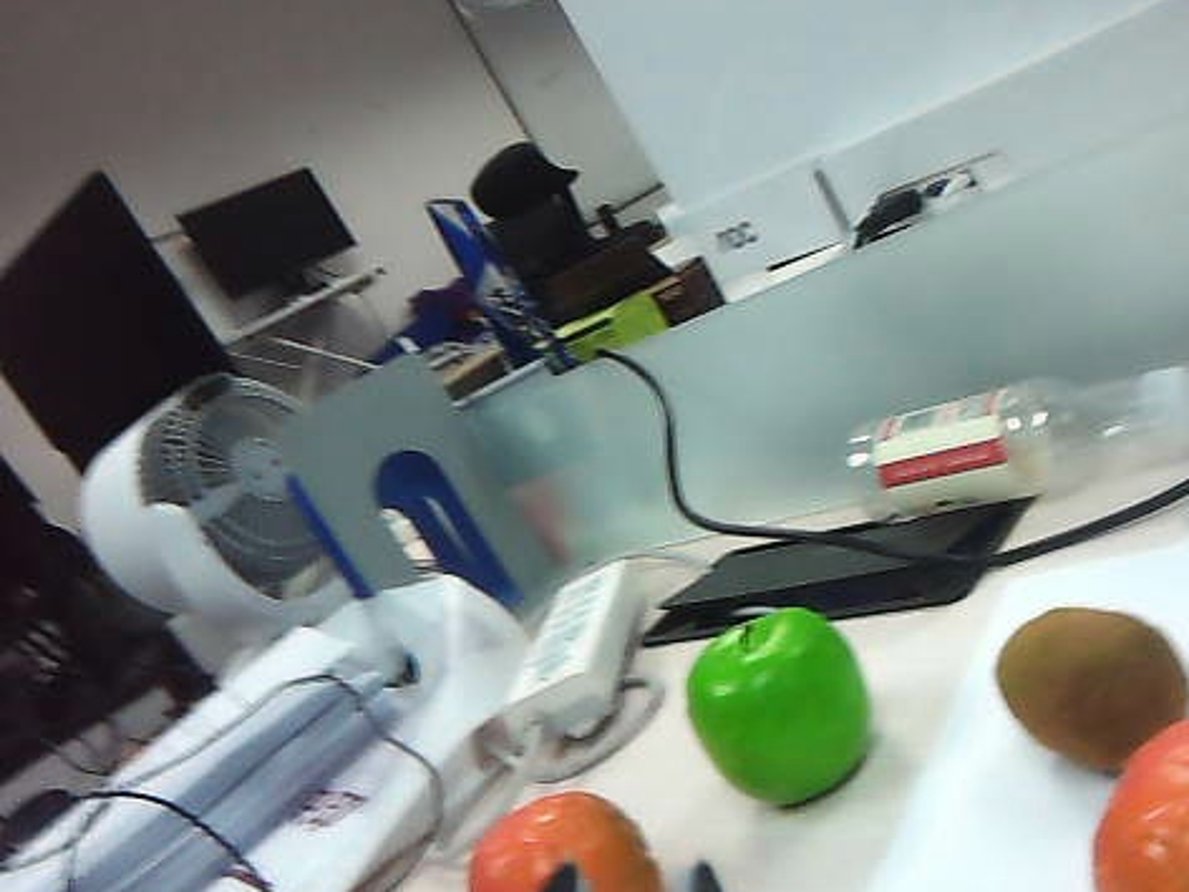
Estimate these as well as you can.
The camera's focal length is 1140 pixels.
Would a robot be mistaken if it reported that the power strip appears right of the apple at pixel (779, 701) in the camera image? yes
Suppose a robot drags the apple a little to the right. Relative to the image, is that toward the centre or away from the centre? away from the centre
